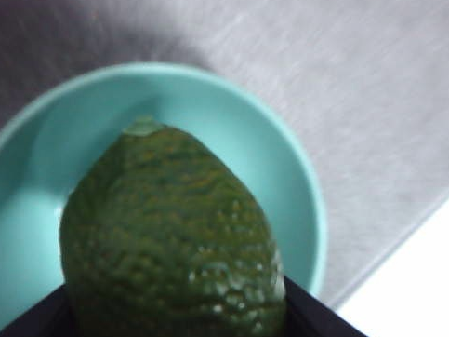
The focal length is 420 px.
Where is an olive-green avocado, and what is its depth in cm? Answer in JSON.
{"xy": [171, 259], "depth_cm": 7.8}
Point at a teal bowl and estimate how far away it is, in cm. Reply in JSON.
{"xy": [25, 175], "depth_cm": 15.5}
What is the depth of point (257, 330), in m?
0.08
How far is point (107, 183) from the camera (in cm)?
8.8
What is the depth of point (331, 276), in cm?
21.7
